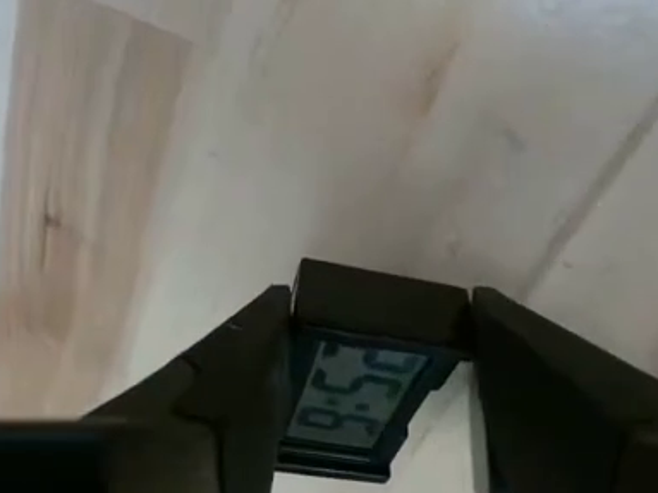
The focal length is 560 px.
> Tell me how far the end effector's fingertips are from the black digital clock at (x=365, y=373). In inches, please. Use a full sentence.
The Euclidean distance from the gripper fingertips to the black digital clock at (x=365, y=373) is 0.5 inches.
